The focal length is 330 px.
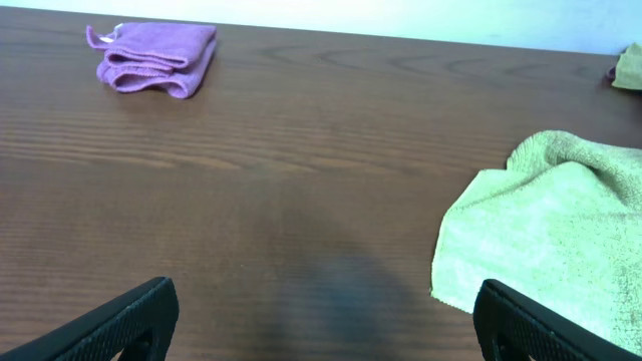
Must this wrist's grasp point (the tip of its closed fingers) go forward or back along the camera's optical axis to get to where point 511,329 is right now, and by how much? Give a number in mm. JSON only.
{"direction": "back", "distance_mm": 17}

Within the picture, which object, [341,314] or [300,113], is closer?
[341,314]

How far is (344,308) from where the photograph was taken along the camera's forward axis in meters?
0.229

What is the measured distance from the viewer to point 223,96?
0.399m

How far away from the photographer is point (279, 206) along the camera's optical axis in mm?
288

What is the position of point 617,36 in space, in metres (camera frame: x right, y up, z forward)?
(0.568, 0.280, 0.625)

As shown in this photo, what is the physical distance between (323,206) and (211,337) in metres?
0.136

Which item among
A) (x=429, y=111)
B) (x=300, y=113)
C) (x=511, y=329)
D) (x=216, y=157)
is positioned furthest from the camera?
(x=429, y=111)

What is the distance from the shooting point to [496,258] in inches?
10.64

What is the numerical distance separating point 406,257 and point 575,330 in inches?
7.95

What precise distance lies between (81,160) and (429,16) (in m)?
0.574

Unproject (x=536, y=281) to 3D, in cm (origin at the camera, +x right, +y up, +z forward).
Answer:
(17.0, -8.0, 25.8)

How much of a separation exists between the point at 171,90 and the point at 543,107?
498mm

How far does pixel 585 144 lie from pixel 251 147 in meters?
0.377

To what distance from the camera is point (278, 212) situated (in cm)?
28.3

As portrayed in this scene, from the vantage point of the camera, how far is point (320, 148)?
13.68 inches

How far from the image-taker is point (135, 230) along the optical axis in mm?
257

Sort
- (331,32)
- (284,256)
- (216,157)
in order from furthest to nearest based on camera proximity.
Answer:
(331,32), (216,157), (284,256)

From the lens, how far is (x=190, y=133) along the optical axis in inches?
13.55

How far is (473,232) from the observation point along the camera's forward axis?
28.7 centimetres

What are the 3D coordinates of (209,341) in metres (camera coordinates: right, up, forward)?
(-0.073, -0.102, 0.206)

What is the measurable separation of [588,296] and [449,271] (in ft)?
0.358

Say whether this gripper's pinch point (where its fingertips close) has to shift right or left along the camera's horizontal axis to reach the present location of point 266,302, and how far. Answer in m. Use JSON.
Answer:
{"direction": "left", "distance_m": 0.039}

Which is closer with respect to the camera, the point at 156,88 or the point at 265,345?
the point at 265,345

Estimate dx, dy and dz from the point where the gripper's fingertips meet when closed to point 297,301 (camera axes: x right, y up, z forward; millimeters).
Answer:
(-17, -51, 134)

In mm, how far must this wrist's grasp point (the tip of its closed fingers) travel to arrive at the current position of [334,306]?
145

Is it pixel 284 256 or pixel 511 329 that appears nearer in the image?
pixel 511 329
